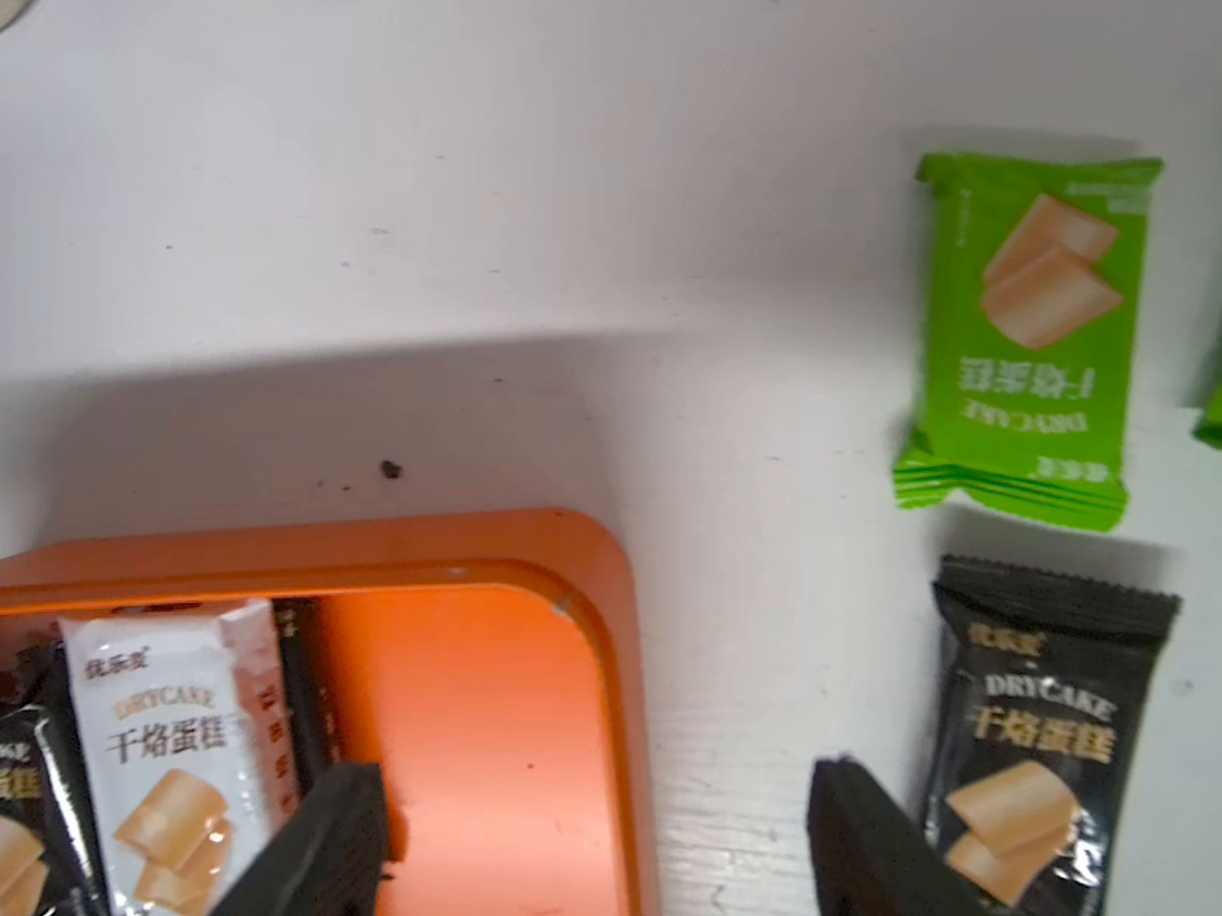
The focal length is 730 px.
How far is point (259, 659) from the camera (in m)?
0.18
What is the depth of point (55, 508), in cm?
20.8
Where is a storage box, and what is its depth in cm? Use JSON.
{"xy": [482, 612], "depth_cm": 19.4}
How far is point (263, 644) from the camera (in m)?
0.18
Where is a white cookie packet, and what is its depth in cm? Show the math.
Pixel: (178, 711)
Endpoints: (89, 783), (288, 755)
Apparent size = √((288 − 89)² + (783 − 755)²) = 201 px
Real size ≈ 4.6 cm
Depth = focal length × real size ÷ apparent size = 730 × 4.6 ÷ 201 = 16.7 cm
